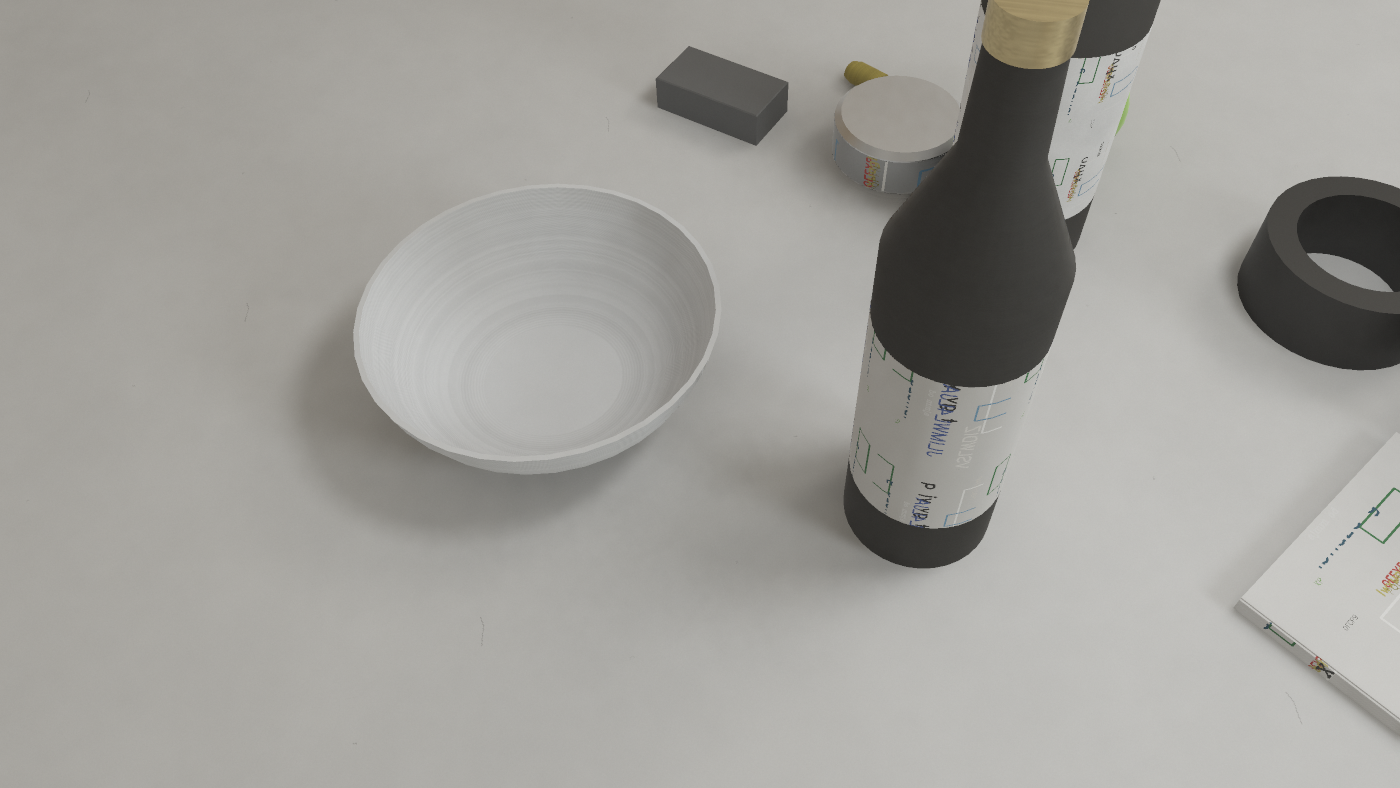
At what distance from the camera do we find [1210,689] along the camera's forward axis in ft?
1.708

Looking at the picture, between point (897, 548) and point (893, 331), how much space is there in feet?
0.493

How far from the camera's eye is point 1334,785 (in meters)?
0.493

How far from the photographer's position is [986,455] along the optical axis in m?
0.486

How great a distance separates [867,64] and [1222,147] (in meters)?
0.244

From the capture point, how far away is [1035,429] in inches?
24.10

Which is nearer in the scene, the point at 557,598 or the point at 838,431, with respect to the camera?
the point at 557,598

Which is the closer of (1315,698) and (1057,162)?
(1315,698)

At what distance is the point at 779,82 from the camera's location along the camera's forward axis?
75.9 cm

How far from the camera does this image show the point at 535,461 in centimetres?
53.3

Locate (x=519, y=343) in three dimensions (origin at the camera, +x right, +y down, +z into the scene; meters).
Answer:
(-0.106, -0.030, 0.654)

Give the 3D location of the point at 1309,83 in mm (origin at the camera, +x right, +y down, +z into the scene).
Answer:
(427, -218, 784)

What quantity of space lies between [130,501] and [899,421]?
41.2cm

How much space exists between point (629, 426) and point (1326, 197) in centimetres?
42.4

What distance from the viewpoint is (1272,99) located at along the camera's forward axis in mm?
774

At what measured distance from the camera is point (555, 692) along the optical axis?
20.80 inches

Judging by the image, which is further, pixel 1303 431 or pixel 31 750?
pixel 1303 431
